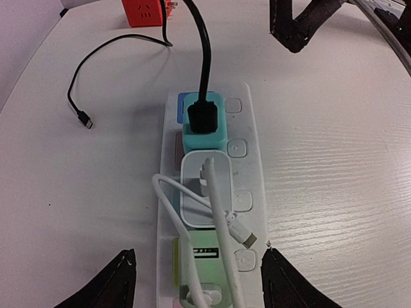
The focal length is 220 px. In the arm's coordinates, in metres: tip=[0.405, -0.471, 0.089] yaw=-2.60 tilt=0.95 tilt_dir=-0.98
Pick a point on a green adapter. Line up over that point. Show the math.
Green adapter: pixel (204, 257)
Spot straight below the gripper: (198, 263)
Offset right in the picture ≈ 0.003 m
Offset up in the picture ≈ 0.003 m
Picture right, in the arm's axes = (cos(yaw), sin(yaw)) = (cos(-2.60), sin(-2.60)) = (-0.857, -0.516)
Picture up, in the arm's axes = (-sin(yaw), cos(yaw)) = (0.516, -0.857)
Move = offset right * picture right + offset up * picture up = 0.003 * (-0.857, -0.516) + 0.003 * (0.516, -0.857) = (-0.001, -0.004) m
Target = tip + move = (0.405, -0.471) + (-0.001, -0.004) = (0.404, -0.475) m
Length of the move = sqrt((-0.001)^2 + (-0.004)^2) = 0.004 m
Already lined up (within 0.02 m)? 0.004 < 0.02, so yes
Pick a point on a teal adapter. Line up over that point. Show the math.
Teal adapter: pixel (205, 142)
Spot straight below the gripper: (198, 263)
Offset right in the picture ≈ 0.005 m
Offset up in the picture ≈ 0.064 m
Picture right, in the arm's axes = (cos(yaw), sin(yaw)) = (cos(-2.60), sin(-2.60)) = (-0.857, -0.516)
Picture up, in the arm's axes = (-sin(yaw), cos(yaw)) = (0.516, -0.857)
Move = offset right * picture right + offset up * picture up = 0.005 * (-0.857, -0.516) + 0.064 * (0.516, -0.857) = (0.029, -0.057) m
Target = tip + move = (0.405, -0.471) + (0.029, -0.057) = (0.434, -0.528) m
Length of the move = sqrt(0.029^2 + (-0.057)^2) = 0.064 m
Already lined up (within 0.02 m)? 0.064 >= 0.02, so no
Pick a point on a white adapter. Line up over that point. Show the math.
White adapter: pixel (202, 191)
Spot straight below the gripper: (198, 263)
Offset right in the picture ≈ 0.002 m
Offset up in the picture ≈ 0.036 m
Picture right, in the arm's axes = (cos(yaw), sin(yaw)) = (cos(-2.60), sin(-2.60)) = (-0.857, -0.516)
Picture up, in the arm's axes = (-sin(yaw), cos(yaw)) = (0.516, -0.857)
Move = offset right * picture right + offset up * picture up = 0.002 * (-0.857, -0.516) + 0.036 * (0.516, -0.857) = (0.017, -0.032) m
Target = tip + move = (0.405, -0.471) + (0.017, -0.032) = (0.422, -0.503) m
Length of the move = sqrt(0.017^2 + (-0.032)^2) = 0.036 m
Already lined up (within 0.02 m)? 0.036 >= 0.02, so no
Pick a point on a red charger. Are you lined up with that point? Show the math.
Red charger: pixel (146, 9)
Spot straight below the gripper: (198, 263)
Offset right in the picture ≈ -0.081 m
Offset up in the picture ≈ 0.323 m
Picture right, in the arm's axes = (cos(yaw), sin(yaw)) = (cos(-2.60), sin(-2.60)) = (-0.857, -0.516)
Picture up, in the arm's axes = (-sin(yaw), cos(yaw)) = (0.516, -0.857)
Move = offset right * picture right + offset up * picture up = -0.081 * (-0.857, -0.516) + 0.323 * (0.516, -0.857) = (0.236, -0.235) m
Target = tip + move = (0.405, -0.471) + (0.236, -0.235) = (0.641, -0.706) m
Length of the move = sqrt(0.236^2 + (-0.235)^2) = 0.333 m
Lined up (within 0.02 m)? 0.333 >= 0.02, so no
